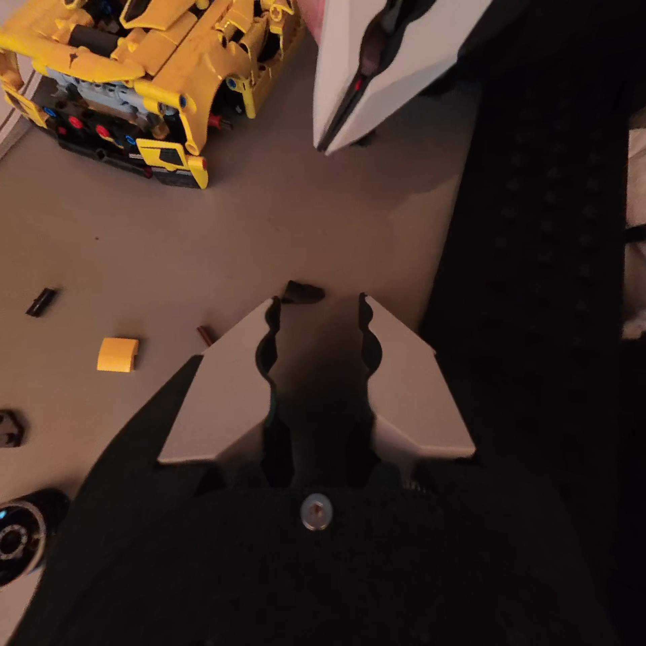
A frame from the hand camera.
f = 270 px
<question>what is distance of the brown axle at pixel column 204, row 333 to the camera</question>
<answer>about 144 mm</answer>
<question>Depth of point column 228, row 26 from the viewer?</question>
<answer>about 151 mm</answer>
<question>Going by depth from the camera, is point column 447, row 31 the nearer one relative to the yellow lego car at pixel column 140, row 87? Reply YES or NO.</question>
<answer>YES</answer>
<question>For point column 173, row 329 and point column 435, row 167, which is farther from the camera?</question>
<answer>point column 435, row 167</answer>
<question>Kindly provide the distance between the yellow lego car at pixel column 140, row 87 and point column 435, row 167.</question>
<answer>about 180 mm</answer>
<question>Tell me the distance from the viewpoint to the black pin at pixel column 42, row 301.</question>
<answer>about 143 mm</answer>
